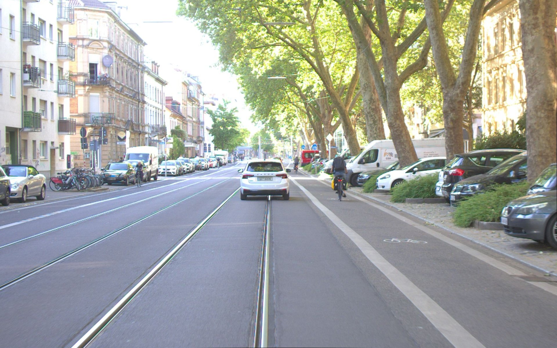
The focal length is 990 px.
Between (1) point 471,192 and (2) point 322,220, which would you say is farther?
(1) point 471,192

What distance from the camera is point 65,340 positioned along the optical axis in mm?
8126

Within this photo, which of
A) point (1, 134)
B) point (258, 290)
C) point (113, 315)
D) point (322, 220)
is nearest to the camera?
point (113, 315)

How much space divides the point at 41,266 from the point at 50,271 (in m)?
0.64

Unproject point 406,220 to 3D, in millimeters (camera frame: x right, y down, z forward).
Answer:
(3119, 1197, 23838)

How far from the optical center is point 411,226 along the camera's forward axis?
71.5ft

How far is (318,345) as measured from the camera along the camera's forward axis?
799 centimetres

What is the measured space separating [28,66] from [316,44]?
69.7 ft

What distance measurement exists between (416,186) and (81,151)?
152 feet

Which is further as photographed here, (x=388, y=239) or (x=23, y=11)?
(x=23, y=11)

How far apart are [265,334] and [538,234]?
8685mm

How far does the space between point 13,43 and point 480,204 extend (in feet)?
131

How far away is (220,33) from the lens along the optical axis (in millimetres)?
63435

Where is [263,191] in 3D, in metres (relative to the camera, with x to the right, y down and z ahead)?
(-0.43, 0.71, 33.77)

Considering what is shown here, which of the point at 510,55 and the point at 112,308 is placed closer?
the point at 112,308

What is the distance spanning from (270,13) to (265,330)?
56532mm

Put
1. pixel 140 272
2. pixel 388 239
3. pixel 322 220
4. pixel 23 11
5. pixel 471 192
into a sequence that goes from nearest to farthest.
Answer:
pixel 140 272 < pixel 388 239 < pixel 322 220 < pixel 471 192 < pixel 23 11

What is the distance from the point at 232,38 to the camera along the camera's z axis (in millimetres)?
62208

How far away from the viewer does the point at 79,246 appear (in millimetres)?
16268

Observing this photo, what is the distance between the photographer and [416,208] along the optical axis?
28.6 m

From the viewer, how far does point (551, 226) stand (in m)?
16.0

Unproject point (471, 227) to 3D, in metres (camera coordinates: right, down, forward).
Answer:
(4.18, 1.22, 21.28)

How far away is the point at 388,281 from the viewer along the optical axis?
12071 millimetres
